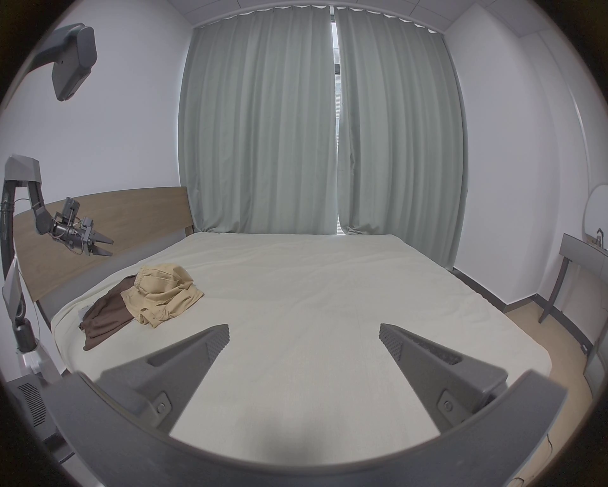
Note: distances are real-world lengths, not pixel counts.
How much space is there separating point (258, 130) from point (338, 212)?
0.996 meters

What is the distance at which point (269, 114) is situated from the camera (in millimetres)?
1168

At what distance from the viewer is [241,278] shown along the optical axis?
0.703 m

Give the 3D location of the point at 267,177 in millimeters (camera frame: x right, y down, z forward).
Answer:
(-318, -576, 1352)

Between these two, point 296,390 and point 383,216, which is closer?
point 296,390

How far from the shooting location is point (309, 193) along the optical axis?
1.382 metres

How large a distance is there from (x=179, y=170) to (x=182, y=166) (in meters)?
0.042

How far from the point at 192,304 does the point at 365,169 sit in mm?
1444

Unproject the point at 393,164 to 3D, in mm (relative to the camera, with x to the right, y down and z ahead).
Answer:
(788, -696, 1255)

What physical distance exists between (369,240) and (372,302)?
2.650 feet

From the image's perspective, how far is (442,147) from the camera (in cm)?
109.3

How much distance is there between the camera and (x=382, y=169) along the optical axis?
124.3 cm

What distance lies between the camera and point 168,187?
1127mm

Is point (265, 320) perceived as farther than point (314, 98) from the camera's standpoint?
No

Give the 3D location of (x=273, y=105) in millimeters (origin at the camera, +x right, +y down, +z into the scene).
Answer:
(-261, -1188, 1144)

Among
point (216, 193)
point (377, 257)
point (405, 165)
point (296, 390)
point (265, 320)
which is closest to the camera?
point (296, 390)

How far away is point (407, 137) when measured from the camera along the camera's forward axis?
1.137 m

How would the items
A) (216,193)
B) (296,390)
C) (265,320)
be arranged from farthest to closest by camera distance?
(216,193), (265,320), (296,390)

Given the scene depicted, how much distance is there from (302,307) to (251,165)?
129.2cm

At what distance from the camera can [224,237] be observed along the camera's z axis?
1.344m

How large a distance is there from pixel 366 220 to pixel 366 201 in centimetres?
17.5

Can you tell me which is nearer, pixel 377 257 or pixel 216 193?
pixel 377 257

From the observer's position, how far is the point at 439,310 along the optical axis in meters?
0.453
